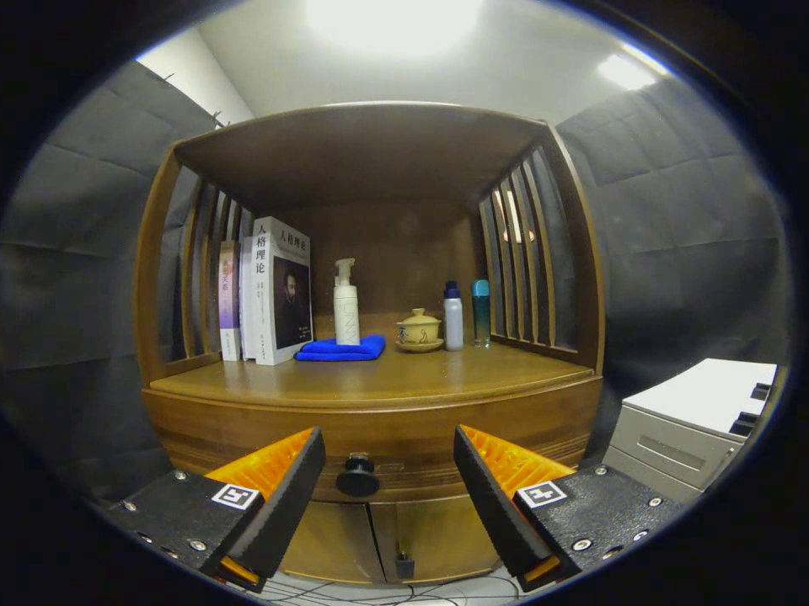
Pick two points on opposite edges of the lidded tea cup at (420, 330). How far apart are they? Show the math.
True size: about 7.2 cm
Opposite edges: (398, 335), (439, 327)
Apparent size = sqrt((439 - 398)^2 + (335 - 327)^2) = 42 px
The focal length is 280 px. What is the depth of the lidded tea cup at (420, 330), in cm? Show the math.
Depth = focal length * true size / apparent size = 280 * 7.2 / 42 = 48.0 cm
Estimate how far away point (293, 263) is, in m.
0.486
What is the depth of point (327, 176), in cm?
44.4
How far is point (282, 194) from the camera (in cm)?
49.0
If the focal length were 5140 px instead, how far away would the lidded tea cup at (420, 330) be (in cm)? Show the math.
Depth = focal length * true size / apparent size = 5140 * 7.2 / 42 = 881.1 cm
